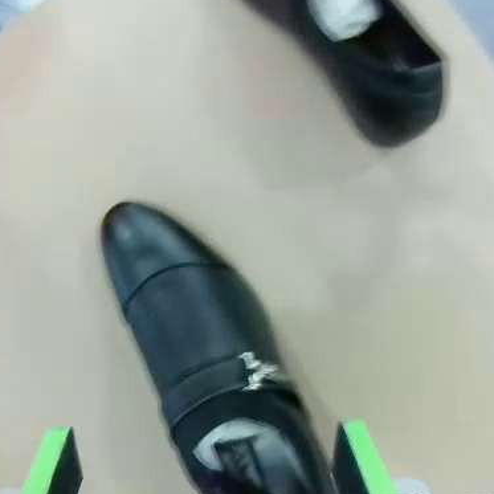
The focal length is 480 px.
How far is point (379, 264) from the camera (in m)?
0.334
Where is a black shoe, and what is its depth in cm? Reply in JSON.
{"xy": [233, 413], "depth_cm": 26.4}
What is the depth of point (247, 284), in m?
0.348
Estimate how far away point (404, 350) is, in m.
0.332
